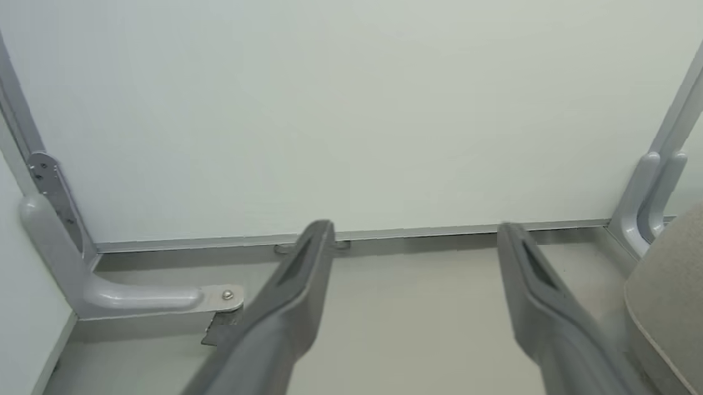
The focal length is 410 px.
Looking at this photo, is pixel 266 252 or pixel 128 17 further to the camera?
pixel 266 252

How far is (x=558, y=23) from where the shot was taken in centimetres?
54.4

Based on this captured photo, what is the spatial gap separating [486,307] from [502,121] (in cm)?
32.0

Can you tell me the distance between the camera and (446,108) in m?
0.600

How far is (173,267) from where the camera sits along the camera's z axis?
745mm

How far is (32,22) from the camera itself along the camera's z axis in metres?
0.485

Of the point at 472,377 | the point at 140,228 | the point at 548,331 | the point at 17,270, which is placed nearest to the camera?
the point at 548,331

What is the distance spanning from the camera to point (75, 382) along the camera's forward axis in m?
0.568

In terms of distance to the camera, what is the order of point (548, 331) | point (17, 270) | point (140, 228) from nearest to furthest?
point (548, 331) → point (17, 270) → point (140, 228)

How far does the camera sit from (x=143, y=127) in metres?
0.570

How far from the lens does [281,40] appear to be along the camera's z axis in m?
0.524

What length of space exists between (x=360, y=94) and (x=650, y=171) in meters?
0.567

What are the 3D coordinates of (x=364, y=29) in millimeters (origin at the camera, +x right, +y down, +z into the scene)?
(19, -216, 526)

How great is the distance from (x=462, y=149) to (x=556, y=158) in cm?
18.2

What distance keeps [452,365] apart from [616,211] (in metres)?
0.479

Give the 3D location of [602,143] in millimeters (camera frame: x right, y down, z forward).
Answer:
(443, -97, 667)

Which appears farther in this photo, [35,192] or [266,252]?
[266,252]

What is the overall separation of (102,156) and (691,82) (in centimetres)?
92.2

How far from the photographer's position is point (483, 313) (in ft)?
2.196

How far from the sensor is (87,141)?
57.1cm

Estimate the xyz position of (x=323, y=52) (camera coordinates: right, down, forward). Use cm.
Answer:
(-3.4, -18.9, 53.7)

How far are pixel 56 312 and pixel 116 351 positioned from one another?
0.405 feet

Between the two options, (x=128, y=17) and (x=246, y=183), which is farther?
(x=246, y=183)
